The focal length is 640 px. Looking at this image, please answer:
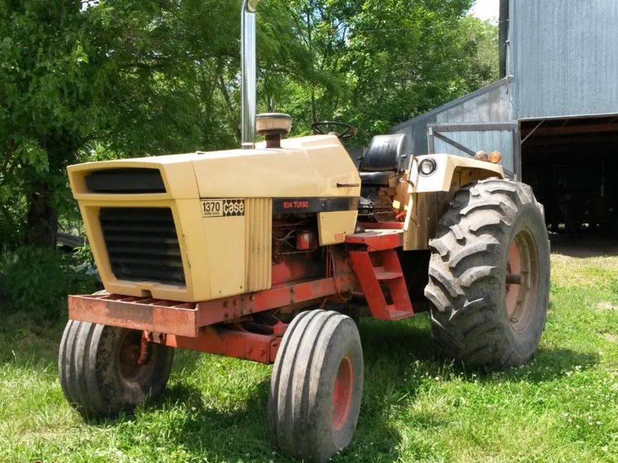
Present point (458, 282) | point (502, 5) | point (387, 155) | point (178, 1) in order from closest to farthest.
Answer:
1. point (458, 282)
2. point (387, 155)
3. point (178, 1)
4. point (502, 5)

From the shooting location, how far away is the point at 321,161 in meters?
4.25

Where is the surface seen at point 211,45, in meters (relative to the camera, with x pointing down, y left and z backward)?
(-2.23, 1.16, -7.65)

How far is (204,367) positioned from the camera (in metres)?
5.19

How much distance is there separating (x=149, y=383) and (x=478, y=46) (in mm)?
32974

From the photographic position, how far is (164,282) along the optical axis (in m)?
3.59

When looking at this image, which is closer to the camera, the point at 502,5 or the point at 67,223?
the point at 67,223

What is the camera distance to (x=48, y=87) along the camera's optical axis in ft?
19.6

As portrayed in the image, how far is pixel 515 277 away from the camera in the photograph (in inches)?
200

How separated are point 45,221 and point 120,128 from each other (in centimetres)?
157

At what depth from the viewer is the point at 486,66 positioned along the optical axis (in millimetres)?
32420

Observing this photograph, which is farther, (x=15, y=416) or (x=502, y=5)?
(x=502, y=5)

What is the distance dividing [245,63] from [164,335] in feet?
5.77

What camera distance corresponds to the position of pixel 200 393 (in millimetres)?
4596

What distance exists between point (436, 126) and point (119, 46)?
8233mm

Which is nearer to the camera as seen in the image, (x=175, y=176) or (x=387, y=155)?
(x=175, y=176)

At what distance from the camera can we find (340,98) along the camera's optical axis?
10.8m

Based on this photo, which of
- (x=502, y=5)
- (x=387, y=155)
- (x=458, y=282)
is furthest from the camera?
(x=502, y=5)

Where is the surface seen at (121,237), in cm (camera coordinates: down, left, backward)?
(4, 109, -372)

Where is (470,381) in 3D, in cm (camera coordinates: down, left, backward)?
(111, -119, -472)

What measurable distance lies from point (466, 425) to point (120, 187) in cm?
246

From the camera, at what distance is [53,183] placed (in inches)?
263

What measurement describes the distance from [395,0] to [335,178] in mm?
18569
